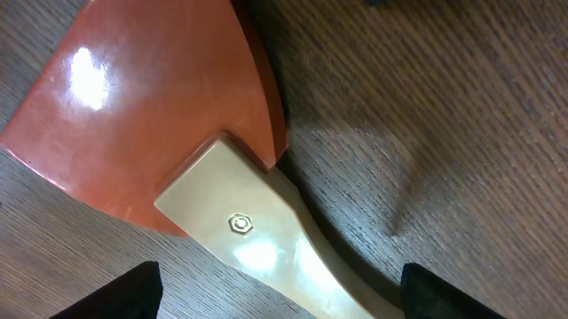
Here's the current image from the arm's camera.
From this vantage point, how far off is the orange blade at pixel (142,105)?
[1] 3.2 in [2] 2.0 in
1

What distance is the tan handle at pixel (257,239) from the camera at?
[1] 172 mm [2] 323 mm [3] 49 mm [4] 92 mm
4

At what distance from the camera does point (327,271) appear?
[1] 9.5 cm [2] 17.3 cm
1

